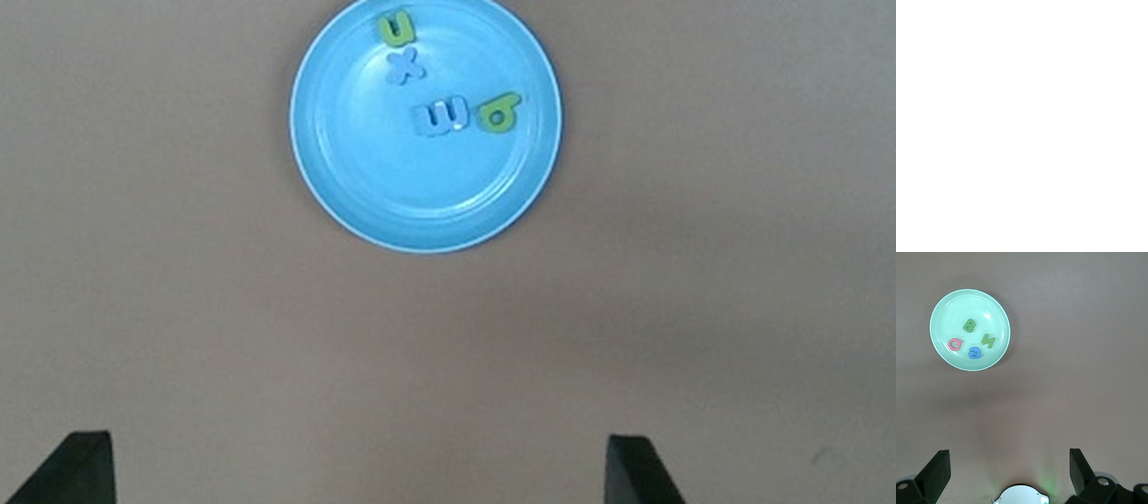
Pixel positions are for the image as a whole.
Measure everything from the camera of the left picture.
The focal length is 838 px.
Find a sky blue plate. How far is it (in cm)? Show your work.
Position in the image: (343, 160)
Edges: (289, 118), (563, 118)
Apparent span = 563 − 289 = 274 px
True span ≈ 20.2 cm
Distance from the camera = focal length × true span ÷ apparent span = 838 × 20.2 ÷ 274 = 61.8 cm
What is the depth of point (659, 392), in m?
0.668
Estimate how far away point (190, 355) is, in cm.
67.8
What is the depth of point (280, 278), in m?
0.664
